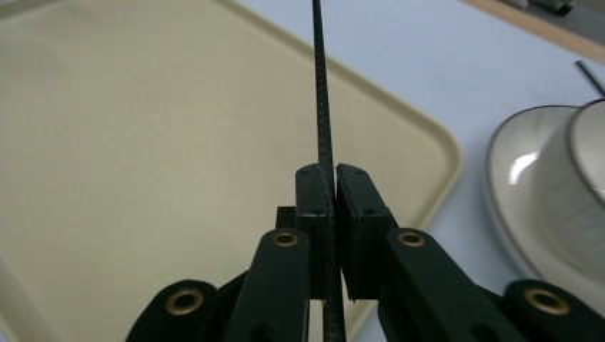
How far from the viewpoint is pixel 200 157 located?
0.21 meters

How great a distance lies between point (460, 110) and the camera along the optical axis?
0.26 metres

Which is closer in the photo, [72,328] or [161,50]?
[72,328]

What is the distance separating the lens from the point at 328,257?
8.0 cm

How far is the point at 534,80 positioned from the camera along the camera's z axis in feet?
0.98

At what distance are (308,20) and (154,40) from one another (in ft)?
0.49

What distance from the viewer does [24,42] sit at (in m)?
0.26

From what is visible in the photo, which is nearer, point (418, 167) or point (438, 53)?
point (418, 167)

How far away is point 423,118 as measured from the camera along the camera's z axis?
0.24 metres

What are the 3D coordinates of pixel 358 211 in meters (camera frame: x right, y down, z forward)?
(0.014, 0.010, 0.079)

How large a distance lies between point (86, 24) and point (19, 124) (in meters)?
0.12

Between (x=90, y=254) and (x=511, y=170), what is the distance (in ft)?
0.88

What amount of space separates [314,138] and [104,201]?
0.14m

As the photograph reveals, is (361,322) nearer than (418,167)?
Yes

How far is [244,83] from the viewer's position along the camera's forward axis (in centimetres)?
25.4

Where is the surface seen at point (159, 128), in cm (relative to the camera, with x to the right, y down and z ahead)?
(-10.2, -3.0, 22.0)

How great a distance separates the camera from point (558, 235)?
163 mm

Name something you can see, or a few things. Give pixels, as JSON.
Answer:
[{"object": "chopstick", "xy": [321, 107]}]
